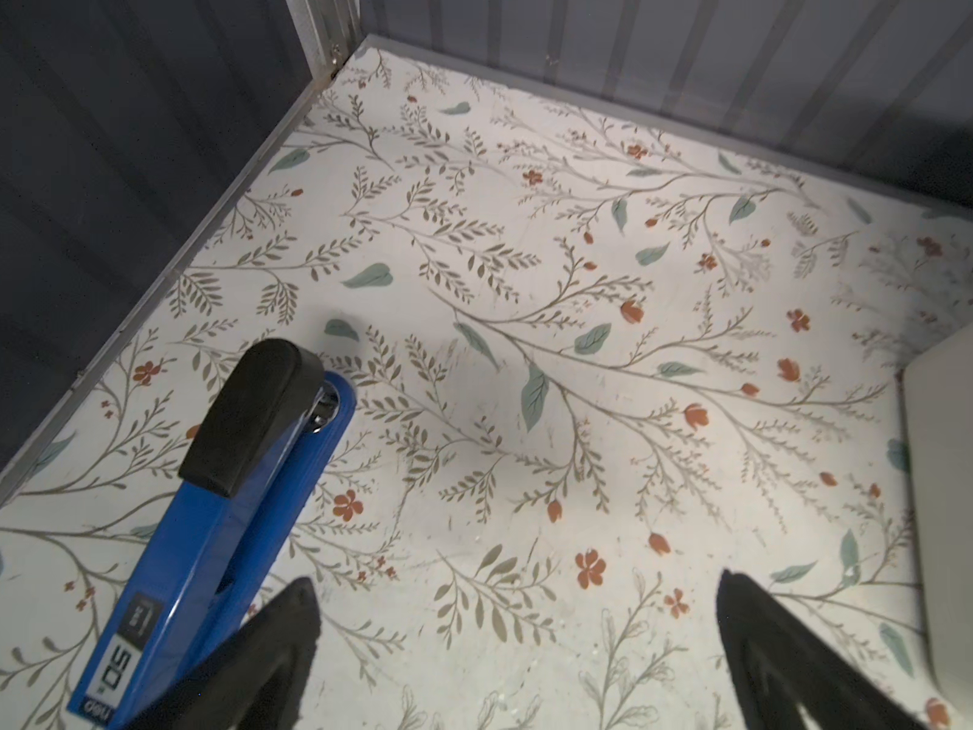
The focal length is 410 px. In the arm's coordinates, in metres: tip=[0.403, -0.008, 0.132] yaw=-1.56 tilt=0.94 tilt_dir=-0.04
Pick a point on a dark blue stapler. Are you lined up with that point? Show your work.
Dark blue stapler: pixel (281, 412)
Where the gripper would land if it went straight down: (498, 597)
Error right in the picture ≈ -0.095 m
Error up in the picture ≈ 0.066 m
Picture right, in the arm's axes = (cos(yaw), sin(yaw)) = (cos(-1.56), sin(-1.56)) = (0.011, -1.000)
Picture up, in the arm's axes = (-sin(yaw), cos(yaw)) = (1.000, 0.011)
Move = error right * picture right + error up * picture up = -0.095 * (0.011, -1.000) + 0.066 * (1.000, 0.011) = (0.065, 0.096) m
Goal = tip + move = (0.403, -0.008) + (0.065, 0.096) = (0.468, 0.088) m
Distance to move = sqrt(0.065^2 + 0.096^2) = 0.116 m
Lined up (within 0.02 m)? 0.116 >= 0.02, so no
